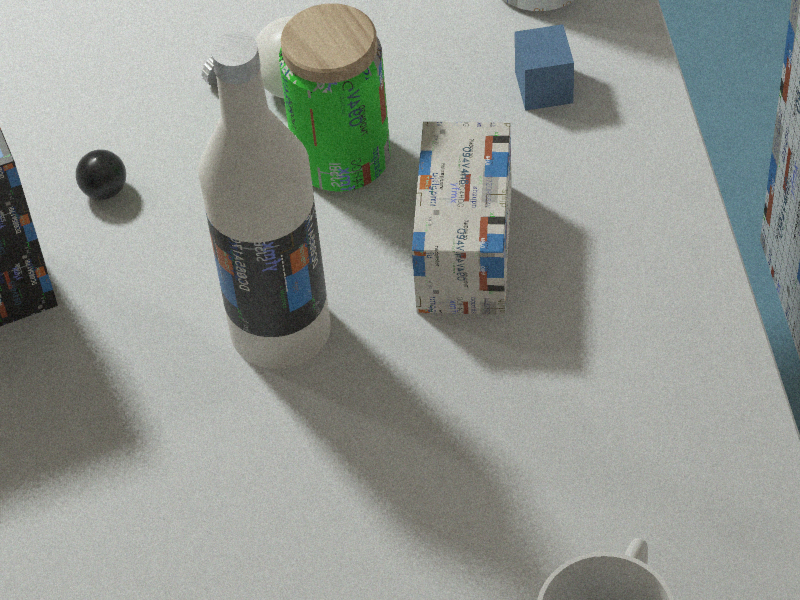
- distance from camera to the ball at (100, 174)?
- 5.4 feet
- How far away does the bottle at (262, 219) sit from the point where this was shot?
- 4.7 feet
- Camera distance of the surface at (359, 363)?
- 5.2 feet
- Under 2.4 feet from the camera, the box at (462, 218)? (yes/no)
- no
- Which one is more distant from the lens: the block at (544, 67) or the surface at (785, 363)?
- the surface at (785, 363)
